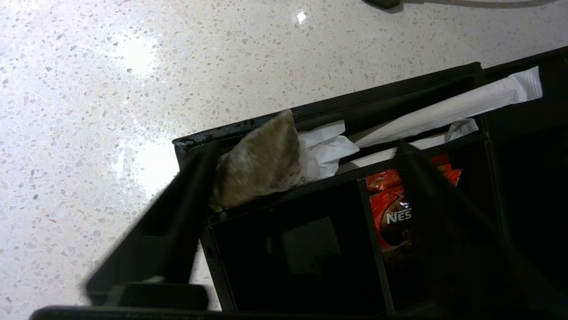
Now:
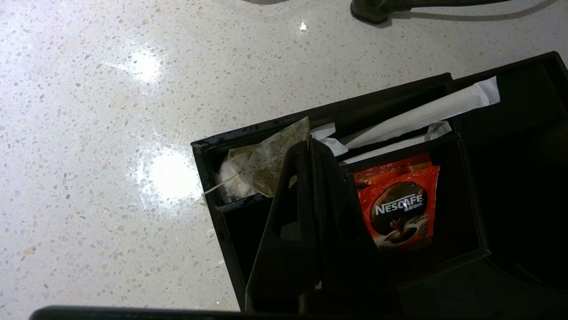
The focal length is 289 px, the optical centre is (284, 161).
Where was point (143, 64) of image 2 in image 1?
[124, 47]
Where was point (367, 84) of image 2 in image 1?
[375, 75]
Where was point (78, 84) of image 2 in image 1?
[48, 68]
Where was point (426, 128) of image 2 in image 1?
[448, 126]
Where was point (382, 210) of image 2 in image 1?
[394, 218]
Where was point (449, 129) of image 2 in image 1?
[475, 127]
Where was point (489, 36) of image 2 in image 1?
[509, 25]
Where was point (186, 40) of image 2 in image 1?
[173, 21]
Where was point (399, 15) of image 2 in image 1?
[411, 0]
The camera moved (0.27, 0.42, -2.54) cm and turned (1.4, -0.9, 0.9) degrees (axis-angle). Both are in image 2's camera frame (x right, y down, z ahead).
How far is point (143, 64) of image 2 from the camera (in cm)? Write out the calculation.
In image 1: (124, 47)
Lens distortion: small
With the camera's turn undone = (124, 47) rotated by (-1.4, 0.9, -0.9) degrees = (130, 58)
Disparity in x = 130 - 143 = -13 px
Pixels from centre = 130 - 284 = -154 px
Depth = (focal length * move right - pixels from centre * move ahead) / disparity = (289 * 0.27 - (-154) * (-2.54)) / (-13) = (78.03 - 391.16) / (-13) = -313.13 / (-13) = 24.1 cm
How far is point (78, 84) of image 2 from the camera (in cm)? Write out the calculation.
In image 1: (48, 68)
Lens distortion: small
With the camera's turn undone = (48, 68) rotated by (-1.4, 0.9, -0.9) degrees = (56, 80)
Disparity in x = 56 - 78 = -22 px
Pixels from centre = 56 - 284 = -228 px
Depth = (focal length * move right - pixels from centre * move ahead) / disparity = (289 * 0.27 - (-228) * (-2.54)) / (-22) = (78.03 - 579.12) / (-22) = -501.09 / (-22) = 22.8 cm
